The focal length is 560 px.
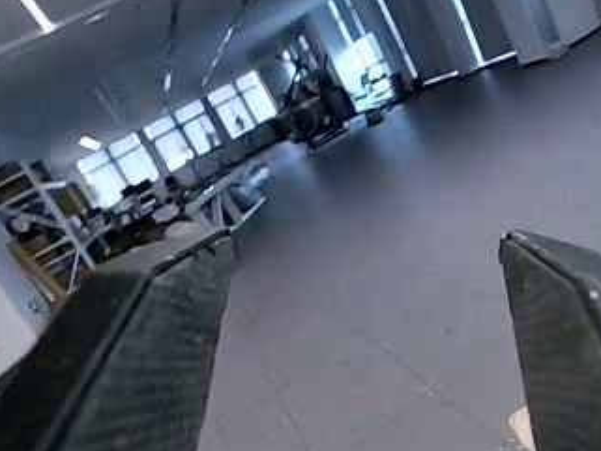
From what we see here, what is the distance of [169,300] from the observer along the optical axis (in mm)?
77

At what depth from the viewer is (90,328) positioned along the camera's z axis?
2.67 inches

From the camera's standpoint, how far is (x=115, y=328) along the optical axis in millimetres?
68

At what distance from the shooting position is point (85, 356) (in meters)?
0.06

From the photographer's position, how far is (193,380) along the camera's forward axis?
0.09 metres

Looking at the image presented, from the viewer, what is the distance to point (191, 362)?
0.08 m
